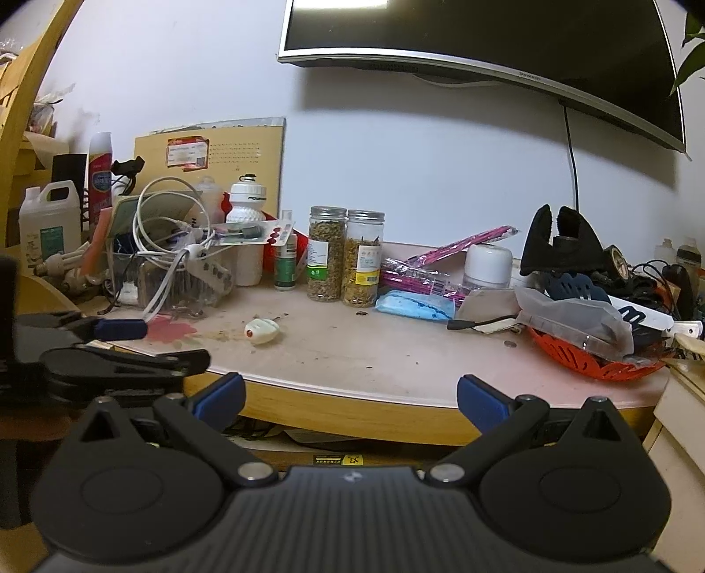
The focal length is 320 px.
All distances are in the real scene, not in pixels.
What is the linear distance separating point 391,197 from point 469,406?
0.563m

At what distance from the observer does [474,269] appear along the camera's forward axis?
0.523 metres

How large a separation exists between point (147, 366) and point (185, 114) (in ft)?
2.328

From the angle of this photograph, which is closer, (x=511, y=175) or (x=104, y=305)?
(x=104, y=305)

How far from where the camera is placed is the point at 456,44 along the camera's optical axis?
0.434 metres

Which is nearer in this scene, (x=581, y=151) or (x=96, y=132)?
(x=581, y=151)

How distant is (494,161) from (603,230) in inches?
12.19

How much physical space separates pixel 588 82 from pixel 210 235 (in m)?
0.754

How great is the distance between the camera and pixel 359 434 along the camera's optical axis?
305 mm

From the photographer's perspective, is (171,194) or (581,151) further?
(581,151)

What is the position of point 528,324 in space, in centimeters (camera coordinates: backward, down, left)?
(-32.9, 3.0, -20.0)

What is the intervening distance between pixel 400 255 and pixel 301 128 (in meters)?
0.334

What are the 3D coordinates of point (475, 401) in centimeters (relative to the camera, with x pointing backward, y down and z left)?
(-11.4, 3.9, -4.7)

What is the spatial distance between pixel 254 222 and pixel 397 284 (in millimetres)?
253

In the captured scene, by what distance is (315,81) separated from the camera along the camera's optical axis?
57.2cm

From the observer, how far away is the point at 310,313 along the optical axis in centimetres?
46.9

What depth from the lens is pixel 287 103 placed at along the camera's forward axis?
1.945 ft

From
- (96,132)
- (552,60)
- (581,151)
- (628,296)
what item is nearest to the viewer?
(628,296)

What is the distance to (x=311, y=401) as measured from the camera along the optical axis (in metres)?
0.297

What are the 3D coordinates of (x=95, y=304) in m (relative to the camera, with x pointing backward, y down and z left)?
(-0.415, 0.012, 0.413)

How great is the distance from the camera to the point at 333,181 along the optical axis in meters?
0.632

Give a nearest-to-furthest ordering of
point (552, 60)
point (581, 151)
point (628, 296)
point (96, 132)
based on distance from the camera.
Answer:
point (628, 296) < point (552, 60) < point (581, 151) < point (96, 132)

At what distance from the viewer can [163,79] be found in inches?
23.33
